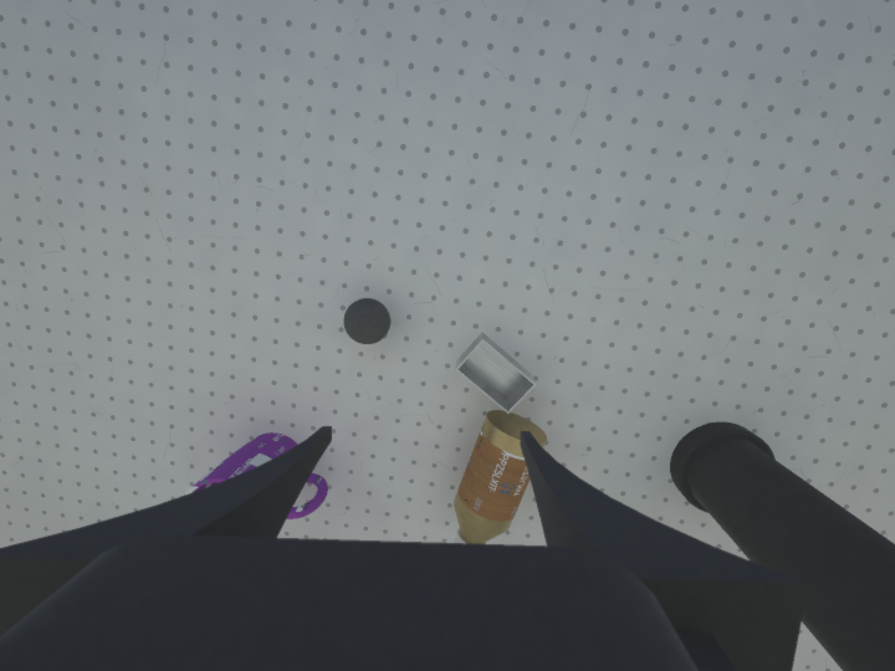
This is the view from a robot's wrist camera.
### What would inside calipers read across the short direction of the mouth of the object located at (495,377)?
3.5 cm

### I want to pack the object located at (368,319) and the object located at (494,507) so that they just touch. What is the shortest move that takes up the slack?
12.0 cm

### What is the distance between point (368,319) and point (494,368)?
13.1 cm

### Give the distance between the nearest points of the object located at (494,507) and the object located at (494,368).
0.9 cm

